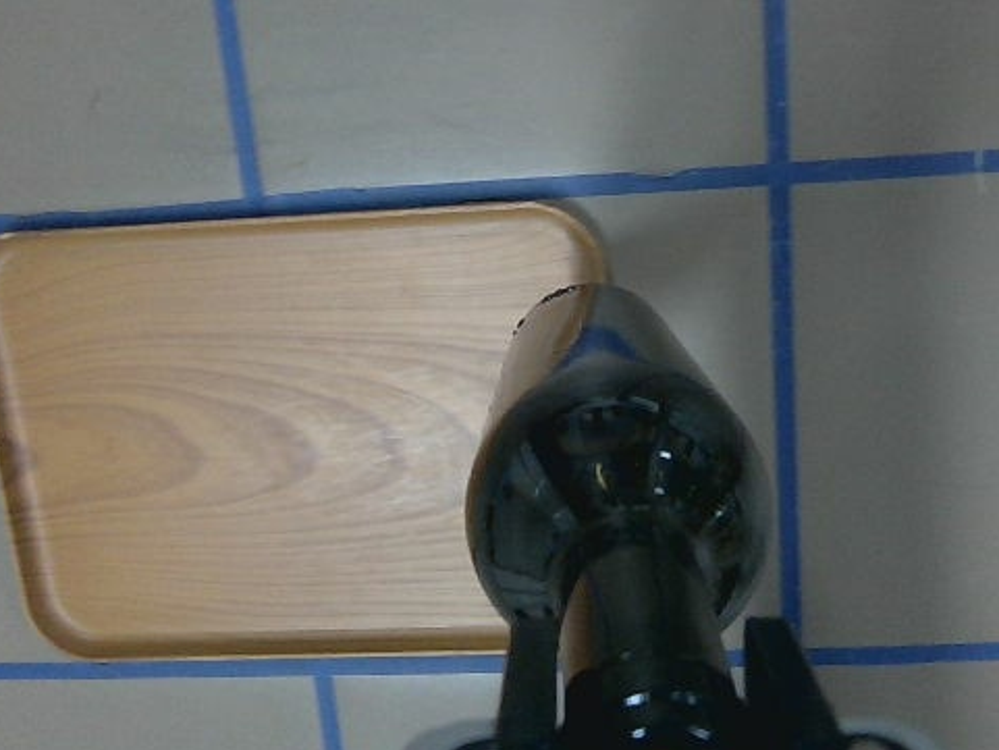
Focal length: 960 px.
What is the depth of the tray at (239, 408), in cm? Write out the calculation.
Actual size: about 22.3 cm
Opposite edges: (281, 220), (306, 651)
Size in pixels = sqrt((306 - 281)^2 + (651 - 220)^2) = 432 px
Depth = focal length * actual size / size in pixels = 960 * 22.3 / 432 = 49.6 cm
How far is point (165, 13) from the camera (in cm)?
43.5
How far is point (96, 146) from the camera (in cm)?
45.0
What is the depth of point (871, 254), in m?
0.436
